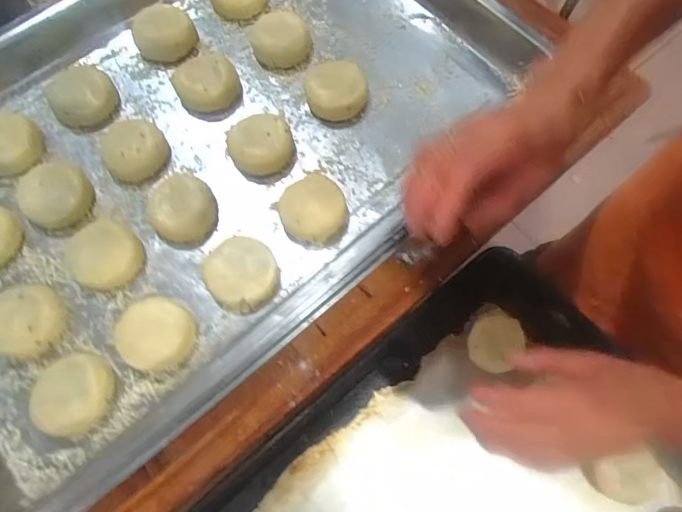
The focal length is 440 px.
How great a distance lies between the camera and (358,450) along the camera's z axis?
443 mm

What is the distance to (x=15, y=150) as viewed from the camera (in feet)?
1.35

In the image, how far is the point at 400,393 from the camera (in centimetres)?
46.3

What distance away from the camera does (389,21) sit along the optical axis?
48.8cm

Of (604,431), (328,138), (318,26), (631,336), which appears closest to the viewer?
(604,431)

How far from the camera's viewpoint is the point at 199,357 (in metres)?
0.36

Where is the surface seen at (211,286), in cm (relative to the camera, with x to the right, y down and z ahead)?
(-10.7, 2.5, 36.7)

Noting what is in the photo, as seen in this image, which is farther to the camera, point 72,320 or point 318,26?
point 318,26

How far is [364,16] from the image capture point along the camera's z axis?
1.609ft

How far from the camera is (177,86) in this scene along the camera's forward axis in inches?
17.37

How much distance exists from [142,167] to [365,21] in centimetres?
28.5

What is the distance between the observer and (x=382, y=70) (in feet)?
1.50

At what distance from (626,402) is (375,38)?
40.8 cm

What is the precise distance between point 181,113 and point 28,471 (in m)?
0.33

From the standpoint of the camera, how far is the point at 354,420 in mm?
450

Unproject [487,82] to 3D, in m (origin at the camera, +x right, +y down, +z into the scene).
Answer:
(0.146, -0.173, 0.444)

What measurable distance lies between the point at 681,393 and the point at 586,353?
0.06 meters

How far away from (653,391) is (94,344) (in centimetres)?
42.1

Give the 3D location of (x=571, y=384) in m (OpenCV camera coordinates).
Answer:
(0.164, 0.091, 0.315)

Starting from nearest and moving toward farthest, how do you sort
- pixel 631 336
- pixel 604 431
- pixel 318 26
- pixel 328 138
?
pixel 604 431
pixel 328 138
pixel 318 26
pixel 631 336

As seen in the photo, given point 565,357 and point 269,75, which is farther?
point 269,75

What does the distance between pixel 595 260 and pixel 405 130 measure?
356mm
